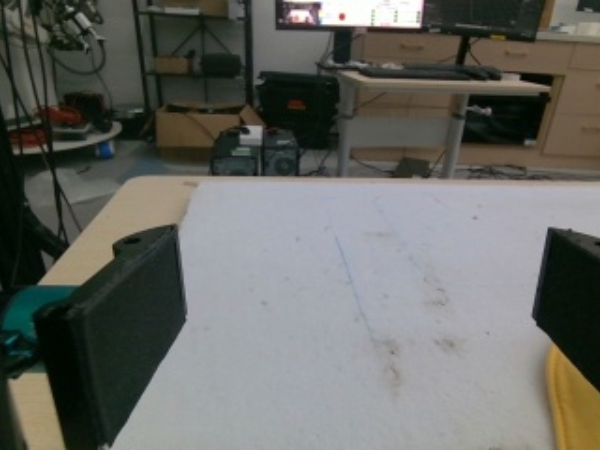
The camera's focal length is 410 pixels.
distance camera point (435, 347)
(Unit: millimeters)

231

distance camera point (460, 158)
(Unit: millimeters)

2833

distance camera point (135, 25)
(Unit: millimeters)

2739

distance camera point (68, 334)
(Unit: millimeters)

60

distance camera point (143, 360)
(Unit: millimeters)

78

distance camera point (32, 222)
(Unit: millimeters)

1091

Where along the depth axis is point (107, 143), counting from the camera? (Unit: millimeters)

2634

